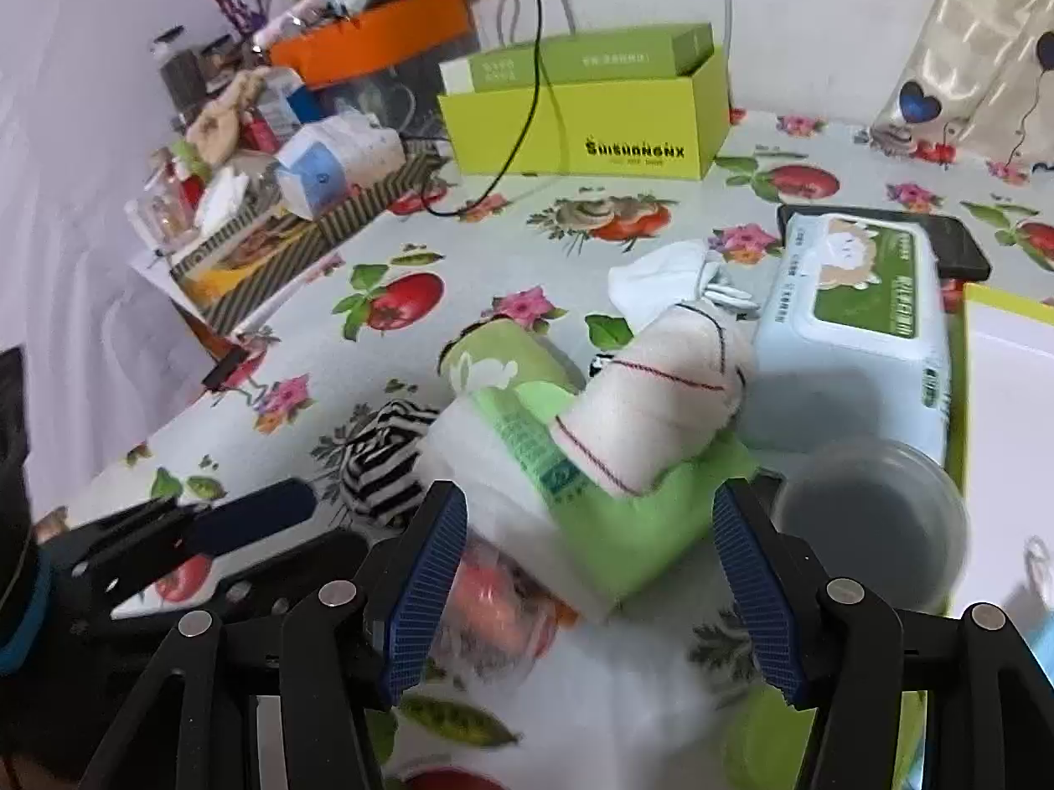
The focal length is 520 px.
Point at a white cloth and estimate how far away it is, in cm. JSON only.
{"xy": [659, 401], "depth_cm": 17.5}
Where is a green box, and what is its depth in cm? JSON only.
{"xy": [640, 125], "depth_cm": 41.5}
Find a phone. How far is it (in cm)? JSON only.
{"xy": [962, 261], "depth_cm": 29.0}
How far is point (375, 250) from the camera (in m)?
0.45
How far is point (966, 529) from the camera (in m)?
0.13
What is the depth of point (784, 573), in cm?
8.0
